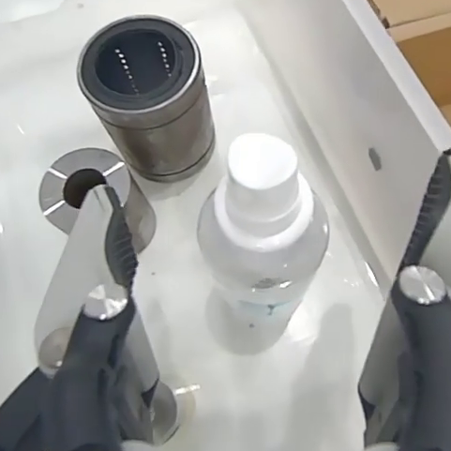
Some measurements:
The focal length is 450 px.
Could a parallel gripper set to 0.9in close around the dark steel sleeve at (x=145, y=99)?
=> no
